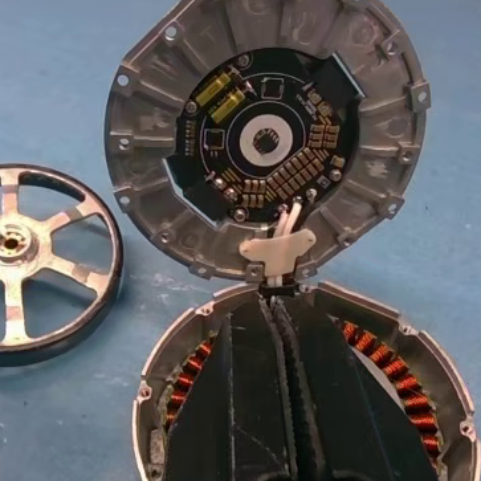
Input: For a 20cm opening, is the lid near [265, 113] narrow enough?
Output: Yes
